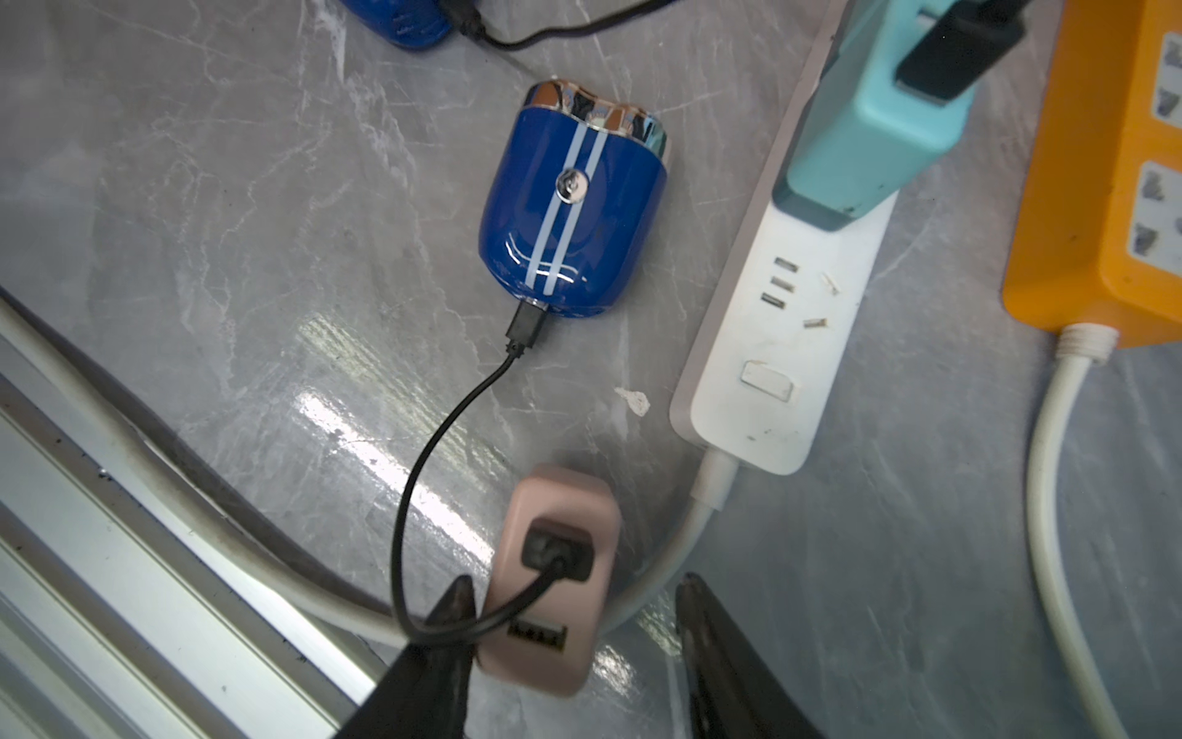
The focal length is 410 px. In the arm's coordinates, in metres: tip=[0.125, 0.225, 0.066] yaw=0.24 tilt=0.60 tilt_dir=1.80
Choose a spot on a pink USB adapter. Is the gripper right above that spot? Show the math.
Pink USB adapter: at (574, 606)
Spot straight below the gripper: (580, 597)
Error right in the picture ~ -0.001 m
Error up in the picture ~ -0.002 m
Picture right, in the arm's axes = (cos(yaw), sin(yaw)) = (cos(0.24), sin(0.24)) = (0.971, 0.238)
Picture up, in the arm's axes = (-sin(yaw), cos(yaw)) = (-0.238, 0.971)
Move = error right * picture right + error up * picture up = -0.001 * (0.971, 0.238) + (-0.002) * (-0.238, 0.971) = (0.000, -0.002) m
Goal = tip + move = (0.125, 0.225) + (0.000, -0.002) = (0.125, 0.223) m
Distance to move = sqrt(0.000**2 + (-0.002)**2) = 0.002 m
Lined up (within 0.02 m)? 0.002 < 0.02, so yes
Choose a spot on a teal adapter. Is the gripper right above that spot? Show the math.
Teal adapter: at (876, 129)
Spot straight below the gripper: (580, 597)
Error right in the picture ~ 0.069 m
Error up in the picture ~ 0.102 m
Picture right, in the arm's axes = (cos(yaw), sin(yaw)) = (cos(0.24), sin(0.24)) = (0.971, 0.238)
Picture up, in the arm's axes = (-sin(yaw), cos(yaw)) = (-0.238, 0.971)
Move = error right * picture right + error up * picture up = 0.069 * (0.971, 0.238) + 0.102 * (-0.238, 0.971) = (0.043, 0.115) m
Goal = tip + move = (0.125, 0.225) + (0.043, 0.115) = (0.168, 0.340) m
Distance to move = sqrt(0.043**2 + 0.115**2) = 0.123 m
Lined up (within 0.02 m)? 0.123 >= 0.02, so no
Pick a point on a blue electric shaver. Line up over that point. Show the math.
Blue electric shaver: at (572, 205)
Spot straight below the gripper: (580, 597)
Error right in the picture ~ -0.003 m
Error up in the picture ~ 0.102 m
Picture right, in the arm's axes = (cos(yaw), sin(yaw)) = (cos(0.24), sin(0.24)) = (0.971, 0.238)
Picture up, in the arm's axes = (-sin(yaw), cos(yaw)) = (-0.238, 0.971)
Move = error right * picture right + error up * picture up = -0.003 * (0.971, 0.238) + 0.102 * (-0.238, 0.971) = (-0.027, 0.098) m
Goal = tip + move = (0.125, 0.225) + (-0.027, 0.098) = (0.098, 0.323) m
Distance to move = sqrt((-0.027)**2 + 0.098**2) = 0.102 m
Lined up before moving (within 0.02 m)? 0.102 >= 0.02, so no
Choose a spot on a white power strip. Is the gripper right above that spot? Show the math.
White power strip: at (767, 333)
Spot straight below the gripper: (580, 597)
Error right in the picture ~ 0.061 m
Error up in the picture ~ 0.065 m
Picture right, in the arm's axes = (cos(yaw), sin(yaw)) = (cos(0.24), sin(0.24)) = (0.971, 0.238)
Picture up, in the arm's axes = (-sin(yaw), cos(yaw)) = (-0.238, 0.971)
Move = error right * picture right + error up * picture up = 0.061 * (0.971, 0.238) + 0.065 * (-0.238, 0.971) = (0.044, 0.078) m
Goal = tip + move = (0.125, 0.225) + (0.044, 0.078) = (0.169, 0.303) m
Distance to move = sqrt(0.044**2 + 0.078**2) = 0.090 m
Lined up (within 0.02 m)? 0.090 >= 0.02, so no
